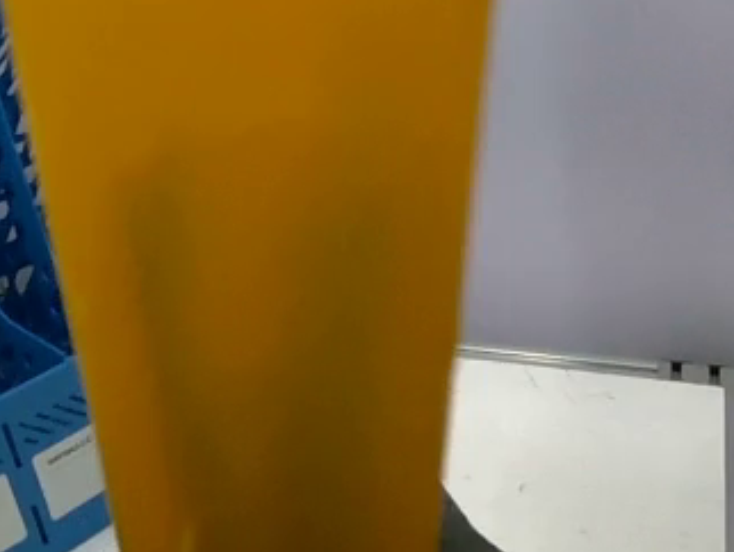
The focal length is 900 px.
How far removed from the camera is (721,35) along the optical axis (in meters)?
0.65

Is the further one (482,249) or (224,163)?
(482,249)

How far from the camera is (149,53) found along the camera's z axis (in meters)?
0.05

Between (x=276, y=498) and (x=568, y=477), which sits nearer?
(x=276, y=498)

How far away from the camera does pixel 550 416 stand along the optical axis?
65.5cm

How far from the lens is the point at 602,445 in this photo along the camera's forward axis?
0.62 m

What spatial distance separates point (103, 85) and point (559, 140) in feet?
2.23

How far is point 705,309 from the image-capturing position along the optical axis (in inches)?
28.92

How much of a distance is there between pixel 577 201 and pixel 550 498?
0.837 ft

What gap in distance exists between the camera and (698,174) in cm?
69.2

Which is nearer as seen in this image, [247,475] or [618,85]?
[247,475]

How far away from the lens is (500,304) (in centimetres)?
77.6

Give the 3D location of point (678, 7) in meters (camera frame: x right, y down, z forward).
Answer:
(0.217, -0.185, 0.647)

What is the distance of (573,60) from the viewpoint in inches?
26.77

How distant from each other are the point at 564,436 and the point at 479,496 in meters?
0.09

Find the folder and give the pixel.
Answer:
(242, 279)

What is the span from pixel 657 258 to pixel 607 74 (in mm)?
153

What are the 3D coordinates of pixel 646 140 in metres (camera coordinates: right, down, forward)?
(0.211, -0.101, 0.691)
